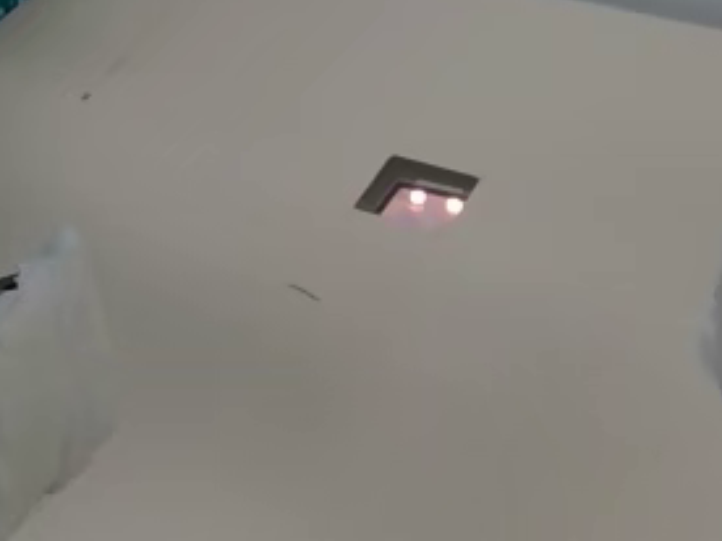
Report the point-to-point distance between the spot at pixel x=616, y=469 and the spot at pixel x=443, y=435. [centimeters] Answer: approx. 8.8 cm
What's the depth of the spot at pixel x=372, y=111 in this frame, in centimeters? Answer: approx. 69.1 cm
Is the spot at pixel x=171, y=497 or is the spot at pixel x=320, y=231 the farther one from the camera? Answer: the spot at pixel x=320, y=231
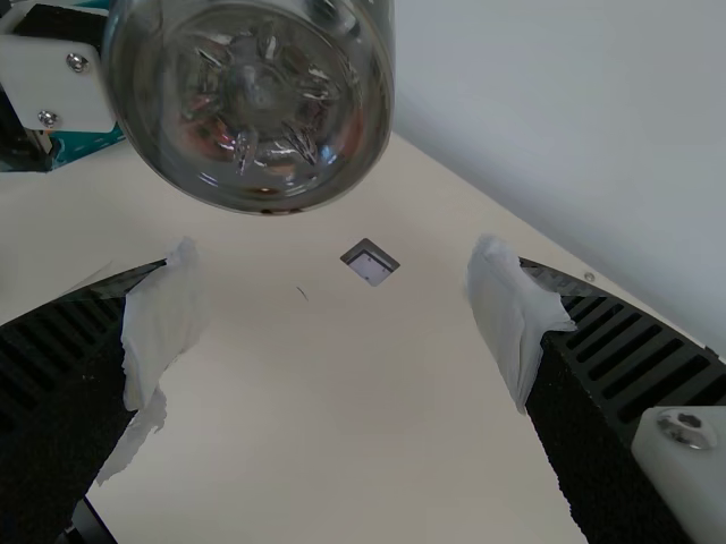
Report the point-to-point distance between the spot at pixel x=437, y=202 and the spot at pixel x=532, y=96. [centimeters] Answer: approx. 18.7 cm
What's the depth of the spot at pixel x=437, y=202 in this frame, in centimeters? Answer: approx. 64.8 cm
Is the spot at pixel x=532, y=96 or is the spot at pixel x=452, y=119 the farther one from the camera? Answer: the spot at pixel x=452, y=119
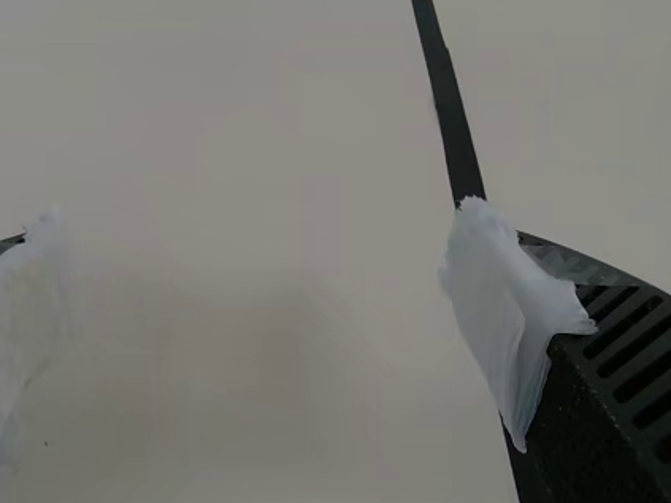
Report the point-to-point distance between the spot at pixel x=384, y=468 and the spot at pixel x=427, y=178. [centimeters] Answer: approx. 18.7 cm
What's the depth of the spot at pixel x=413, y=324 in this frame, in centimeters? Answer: approx. 32.8 cm
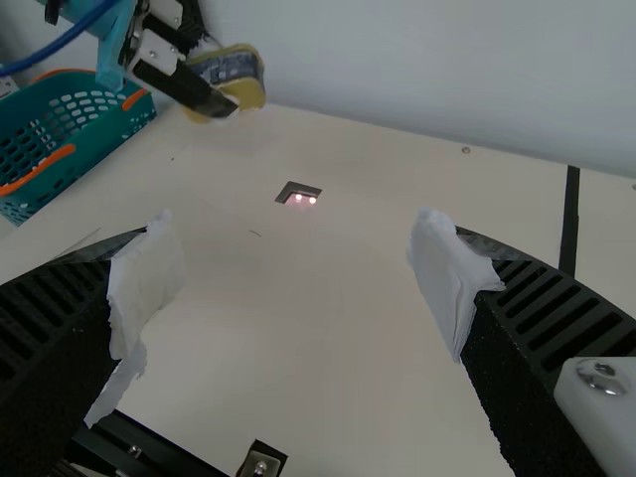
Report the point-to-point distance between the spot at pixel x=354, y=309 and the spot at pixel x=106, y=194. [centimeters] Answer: approx. 47.6 cm
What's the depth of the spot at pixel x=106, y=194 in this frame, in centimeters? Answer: approx. 66.8 cm
